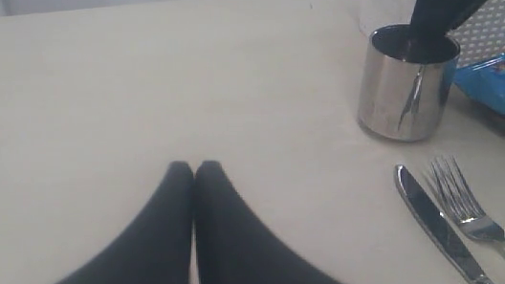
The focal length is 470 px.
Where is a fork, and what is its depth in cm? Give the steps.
Position in the image: (449, 185)
Endpoints: (432, 160), (489, 242)
Size in pixels = sqrt((489 - 432)**2 + (242 - 160)**2) = 100 px
Actual size ~ 7.6 cm
Depth = focal length * actual size / size in pixels = 470 * 7.6 / 100 = 35.7 cm
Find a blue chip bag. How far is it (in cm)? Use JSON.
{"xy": [480, 80], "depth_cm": 40.0}
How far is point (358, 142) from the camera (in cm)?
40.4
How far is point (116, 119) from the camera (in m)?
0.459
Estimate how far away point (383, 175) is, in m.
0.370
